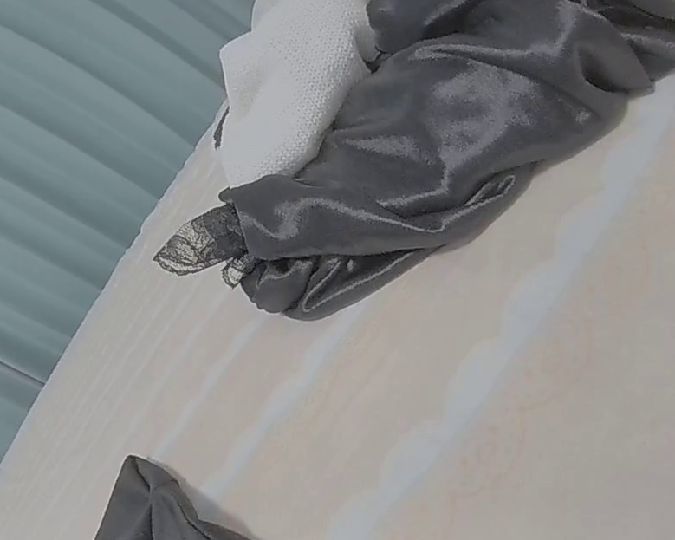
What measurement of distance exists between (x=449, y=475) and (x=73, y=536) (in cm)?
32.5

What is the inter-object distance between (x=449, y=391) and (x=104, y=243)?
1.46 m

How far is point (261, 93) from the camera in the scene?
9.60 inches

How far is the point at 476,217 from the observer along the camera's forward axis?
0.555 feet

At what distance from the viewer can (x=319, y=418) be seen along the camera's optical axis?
0.17 meters

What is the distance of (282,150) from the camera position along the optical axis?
231 millimetres

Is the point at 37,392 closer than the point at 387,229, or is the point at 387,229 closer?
the point at 387,229

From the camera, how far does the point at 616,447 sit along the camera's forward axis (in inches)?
3.70

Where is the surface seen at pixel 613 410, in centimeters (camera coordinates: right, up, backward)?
(6.7, -2.9, -10.0)

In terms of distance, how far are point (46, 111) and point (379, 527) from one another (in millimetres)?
1518

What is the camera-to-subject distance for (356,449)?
0.479ft

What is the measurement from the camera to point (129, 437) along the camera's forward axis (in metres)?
0.30

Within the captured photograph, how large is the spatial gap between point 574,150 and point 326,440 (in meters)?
0.14

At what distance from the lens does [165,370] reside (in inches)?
12.89

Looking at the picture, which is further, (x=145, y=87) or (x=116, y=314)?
(x=145, y=87)

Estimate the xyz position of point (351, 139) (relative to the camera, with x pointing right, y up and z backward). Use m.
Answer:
(0.008, 0.059, -0.210)

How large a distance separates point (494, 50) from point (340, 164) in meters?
0.08

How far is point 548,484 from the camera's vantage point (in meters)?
0.10

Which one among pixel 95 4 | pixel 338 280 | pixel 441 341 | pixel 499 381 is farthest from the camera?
pixel 95 4

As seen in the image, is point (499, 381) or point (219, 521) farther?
point (219, 521)

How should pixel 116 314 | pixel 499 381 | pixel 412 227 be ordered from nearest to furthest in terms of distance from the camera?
pixel 499 381
pixel 412 227
pixel 116 314

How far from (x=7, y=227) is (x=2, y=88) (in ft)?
1.46

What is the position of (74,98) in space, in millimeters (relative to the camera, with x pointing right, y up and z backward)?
(-765, 576, -1238)
